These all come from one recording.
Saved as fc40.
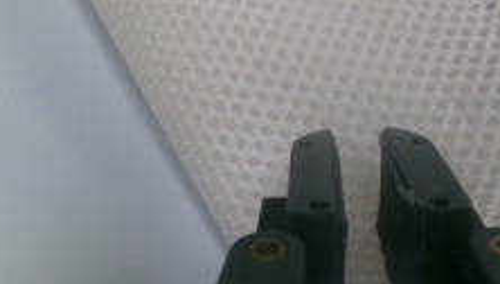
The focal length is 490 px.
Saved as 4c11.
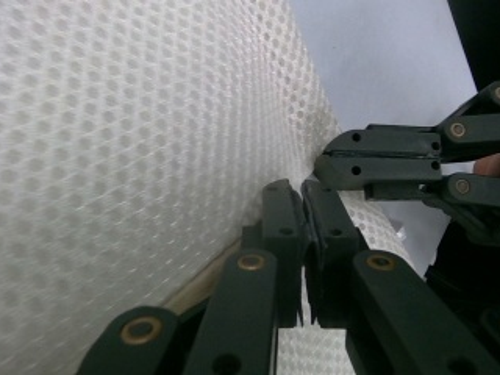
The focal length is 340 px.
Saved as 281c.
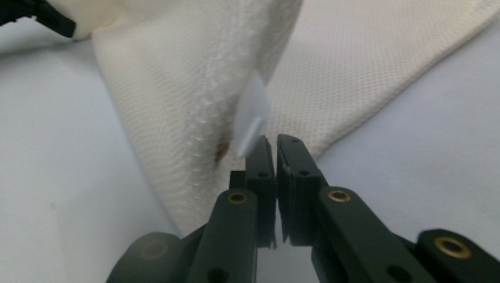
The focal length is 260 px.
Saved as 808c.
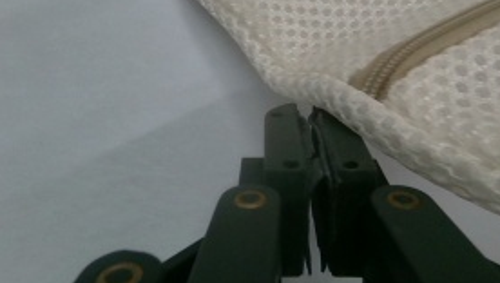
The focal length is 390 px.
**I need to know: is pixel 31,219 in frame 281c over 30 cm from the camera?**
no

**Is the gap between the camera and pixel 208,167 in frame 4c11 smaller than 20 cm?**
yes

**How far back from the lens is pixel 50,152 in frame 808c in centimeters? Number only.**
11.9

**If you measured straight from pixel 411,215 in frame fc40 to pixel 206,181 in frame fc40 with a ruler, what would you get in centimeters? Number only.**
5.3

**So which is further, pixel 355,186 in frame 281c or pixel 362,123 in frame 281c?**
pixel 362,123 in frame 281c

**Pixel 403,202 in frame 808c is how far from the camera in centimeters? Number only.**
7.1

